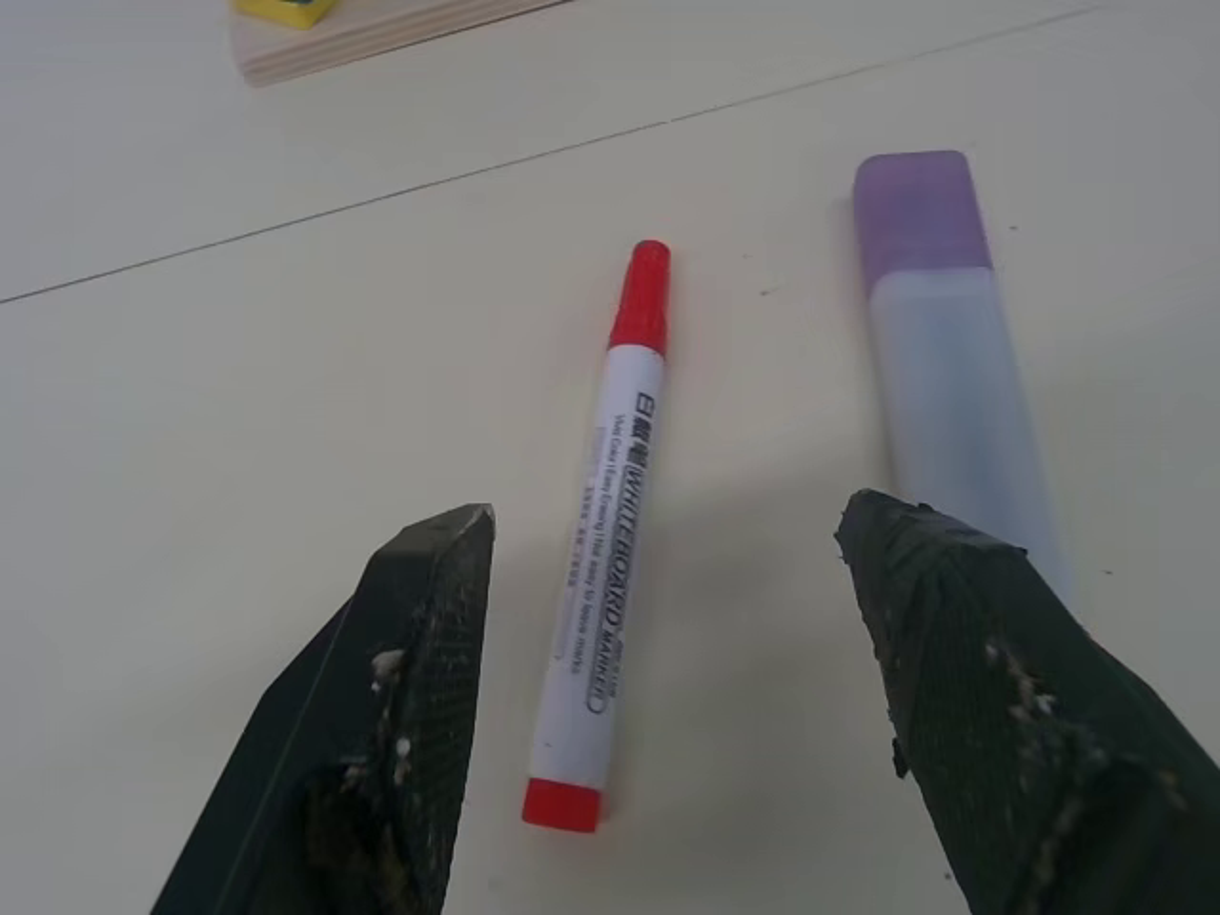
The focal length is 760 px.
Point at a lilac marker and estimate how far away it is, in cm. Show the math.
Location: (963, 443)
Edge pixels: (884, 398), (1014, 366)
Size in the image = √((1014 - 884)² + (398 - 366)²) = 134 px
Actual size ≈ 2.8 cm
Depth = focal length · actual size / size in the image = 760 · 2.8 / 134 = 15.9 cm
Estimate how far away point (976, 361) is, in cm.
16.2
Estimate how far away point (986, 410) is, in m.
0.157
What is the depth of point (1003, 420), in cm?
15.6
